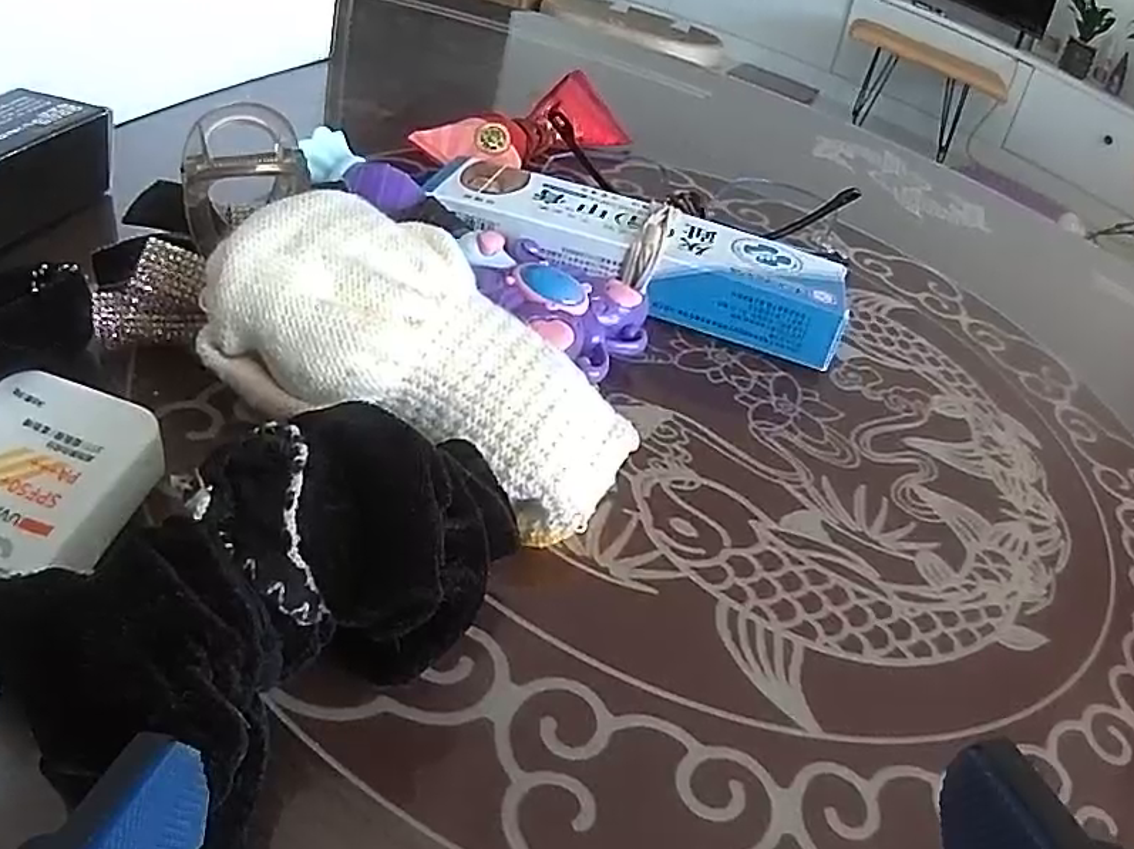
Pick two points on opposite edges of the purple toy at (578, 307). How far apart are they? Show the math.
True span ≈ 5.9 cm
Edges: (482, 229), (638, 355)
Span in the image = √((638 - 482)² + (355 - 229)²) = 201 px
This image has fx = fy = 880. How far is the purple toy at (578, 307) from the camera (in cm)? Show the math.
Distance from the camera = focal length × true span / span in the image = 880 × 5.9 / 201 = 25.8 cm
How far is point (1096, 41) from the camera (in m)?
2.116
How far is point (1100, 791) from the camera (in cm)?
17.3
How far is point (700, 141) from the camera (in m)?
0.428
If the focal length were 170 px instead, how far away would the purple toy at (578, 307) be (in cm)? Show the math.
Distance from the camera = focal length × true span / span in the image = 170 × 5.9 / 201 = 5.0 cm
